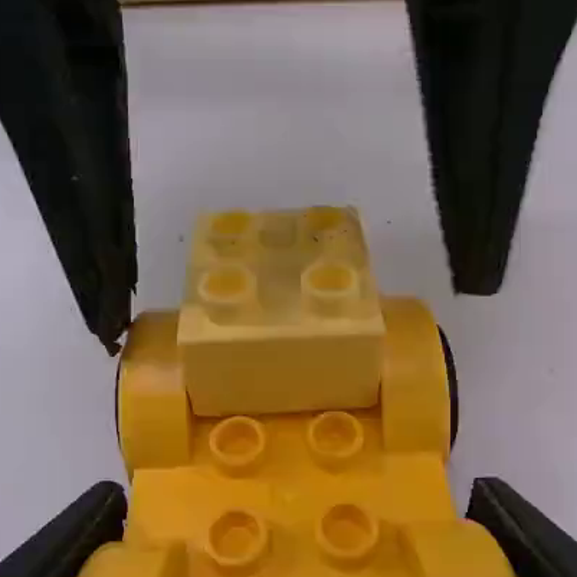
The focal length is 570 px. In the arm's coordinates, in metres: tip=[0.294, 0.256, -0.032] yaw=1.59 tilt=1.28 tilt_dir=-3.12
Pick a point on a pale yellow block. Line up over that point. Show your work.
Pale yellow block: pixel (284, 369)
Going straight down, the gripper lands at: (306, 512)
Offset right in the image ≈ -0.003 m
Offset up in the image ≈ 0.014 m
Image right, in the arm's axes = (cos(yaw), sin(yaw)) = (cos(1.59), sin(1.59)) = (-0.019, 1.000)
Image up, in the arm's axes = (-sin(yaw), cos(yaw)) = (-1.000, -0.019)
Move = offset right · image right + offset up · image up = -0.003 · (-0.019, 1.000) + 0.014 · (-1.000, -0.019) = (-0.014, -0.003) m
Target = tip + move = (0.294, 0.256) + (-0.014, -0.003) = (0.280, 0.253) m
Length of the move = √((-0.014)² + (-0.003)²) = 0.014 m
Already lined up (within 0.02 m)? 0.014 < 0.02, so yes
